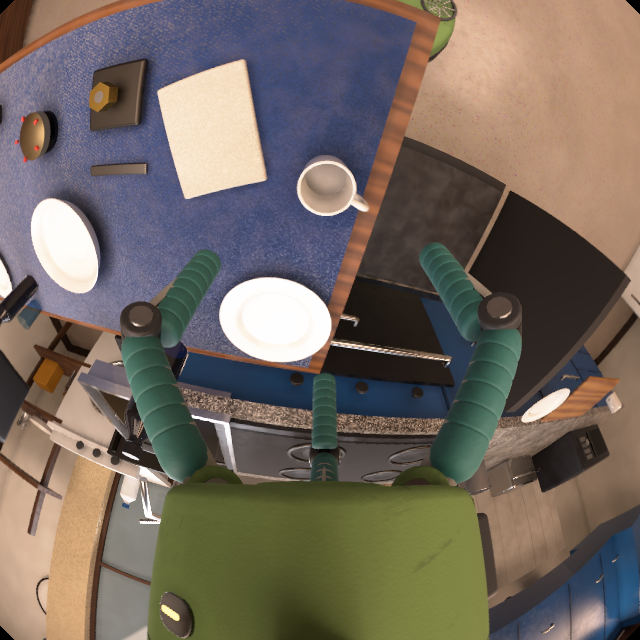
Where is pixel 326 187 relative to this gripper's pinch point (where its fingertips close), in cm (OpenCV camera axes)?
(1.0, -21.6, 28.0)

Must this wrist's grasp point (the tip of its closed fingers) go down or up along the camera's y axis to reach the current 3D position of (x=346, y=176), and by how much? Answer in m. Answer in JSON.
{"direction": "up", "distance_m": 0.229}

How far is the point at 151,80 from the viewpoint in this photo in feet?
0.836

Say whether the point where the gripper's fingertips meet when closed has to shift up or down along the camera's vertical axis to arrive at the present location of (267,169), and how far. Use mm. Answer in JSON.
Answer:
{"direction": "up", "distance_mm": 245}

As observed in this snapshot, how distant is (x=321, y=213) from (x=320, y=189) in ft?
0.298

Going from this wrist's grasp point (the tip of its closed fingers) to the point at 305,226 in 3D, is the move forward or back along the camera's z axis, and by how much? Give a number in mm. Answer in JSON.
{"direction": "forward", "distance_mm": 335}

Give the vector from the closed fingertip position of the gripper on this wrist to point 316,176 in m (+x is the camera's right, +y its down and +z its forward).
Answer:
(-0.006, -0.230, 0.267)

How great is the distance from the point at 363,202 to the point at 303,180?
99mm

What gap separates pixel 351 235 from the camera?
492 millimetres

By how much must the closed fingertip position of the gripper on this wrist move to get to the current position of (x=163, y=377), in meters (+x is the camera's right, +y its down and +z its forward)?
(-0.042, 0.022, -0.068)

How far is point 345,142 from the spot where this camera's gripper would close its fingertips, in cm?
36.5

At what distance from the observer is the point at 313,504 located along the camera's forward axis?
0.031 meters

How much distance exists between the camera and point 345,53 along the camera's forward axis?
10.13 inches

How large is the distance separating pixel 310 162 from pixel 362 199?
10.3 cm

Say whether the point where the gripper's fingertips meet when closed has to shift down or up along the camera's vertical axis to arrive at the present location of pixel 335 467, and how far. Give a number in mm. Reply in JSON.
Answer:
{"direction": "down", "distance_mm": 80}

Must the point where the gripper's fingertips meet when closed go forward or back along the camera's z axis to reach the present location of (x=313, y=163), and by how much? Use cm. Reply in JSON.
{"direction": "forward", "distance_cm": 17.9}

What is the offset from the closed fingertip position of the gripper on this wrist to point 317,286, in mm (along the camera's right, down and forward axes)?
(-6, -63, 425)

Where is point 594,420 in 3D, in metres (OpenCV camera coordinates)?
(1.934, 0.708, 1.060)

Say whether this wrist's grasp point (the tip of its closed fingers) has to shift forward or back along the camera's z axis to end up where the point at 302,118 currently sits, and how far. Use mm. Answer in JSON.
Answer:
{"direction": "forward", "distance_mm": 205}

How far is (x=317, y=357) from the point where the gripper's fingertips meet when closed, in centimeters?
61.0
